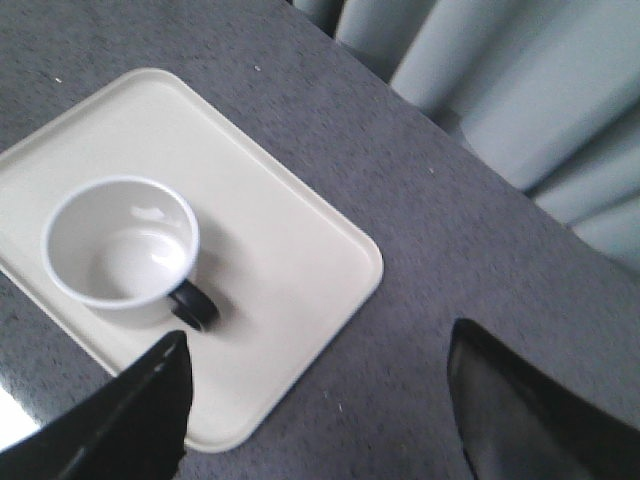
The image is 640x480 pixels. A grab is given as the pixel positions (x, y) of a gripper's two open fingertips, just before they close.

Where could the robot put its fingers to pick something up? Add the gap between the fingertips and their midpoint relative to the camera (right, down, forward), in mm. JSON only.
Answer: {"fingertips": [[160, 259], [226, 262]], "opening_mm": 47, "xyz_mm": [-89, 24, 358]}

